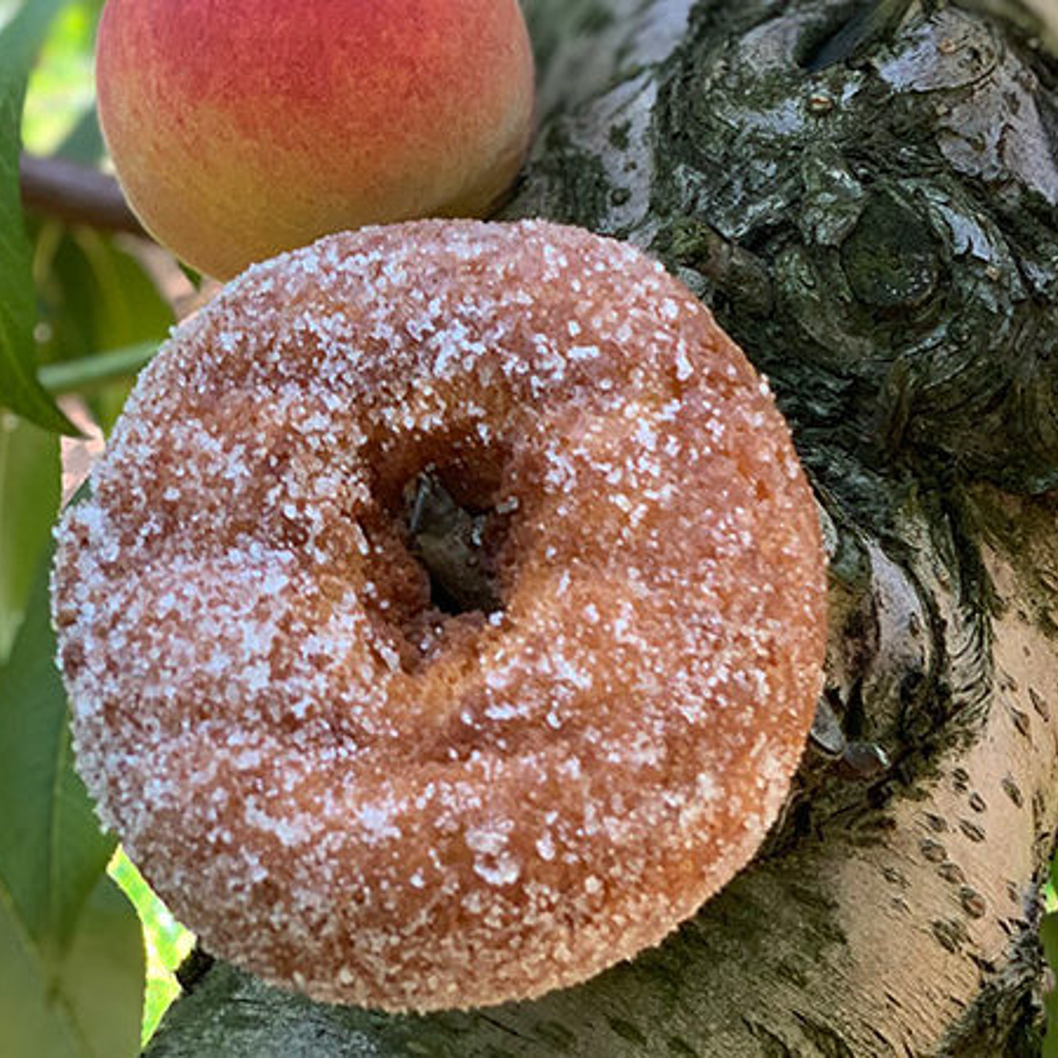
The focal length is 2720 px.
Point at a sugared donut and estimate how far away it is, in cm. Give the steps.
Position in the image: (422, 687)
Opposite edges: (288, 983), (598, 243)
Apparent span = sqrt((598 - 288)^2 + (983 - 243)^2) = 802 px
Physical span ≈ 8.9 cm
Depth = focal length * physical span / apparent span = 2720 * 8.9 / 802 = 30.2 cm
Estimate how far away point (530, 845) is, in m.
0.29
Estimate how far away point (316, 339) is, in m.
0.31
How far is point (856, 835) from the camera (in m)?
0.37
